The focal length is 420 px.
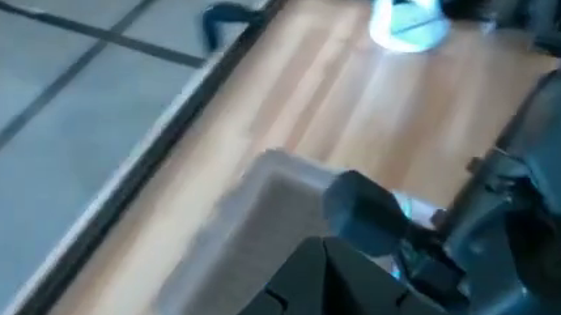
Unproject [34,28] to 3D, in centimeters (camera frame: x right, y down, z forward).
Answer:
(-127.3, -66.7, 225.3)

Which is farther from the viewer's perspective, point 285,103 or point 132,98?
point 132,98

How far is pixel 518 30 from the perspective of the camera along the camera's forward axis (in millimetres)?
621

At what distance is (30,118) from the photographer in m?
1.829

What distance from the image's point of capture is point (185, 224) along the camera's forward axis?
46.8 centimetres

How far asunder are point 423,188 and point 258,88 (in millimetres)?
260

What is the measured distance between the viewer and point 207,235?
456mm

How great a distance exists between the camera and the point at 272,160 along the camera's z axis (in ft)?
1.683

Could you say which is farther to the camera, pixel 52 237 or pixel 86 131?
pixel 86 131

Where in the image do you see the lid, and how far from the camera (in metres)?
[262,215], 0.467 metres

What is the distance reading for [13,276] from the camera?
1373 millimetres

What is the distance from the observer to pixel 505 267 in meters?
0.203

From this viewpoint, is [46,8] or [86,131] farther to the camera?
[46,8]

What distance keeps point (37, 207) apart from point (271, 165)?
135.9 centimetres

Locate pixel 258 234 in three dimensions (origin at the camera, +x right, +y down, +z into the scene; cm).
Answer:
(-2.4, 8.3, 45.2)

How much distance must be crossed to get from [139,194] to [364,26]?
41.1 cm

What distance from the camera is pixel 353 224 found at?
23.1 cm

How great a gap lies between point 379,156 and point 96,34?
2.053m
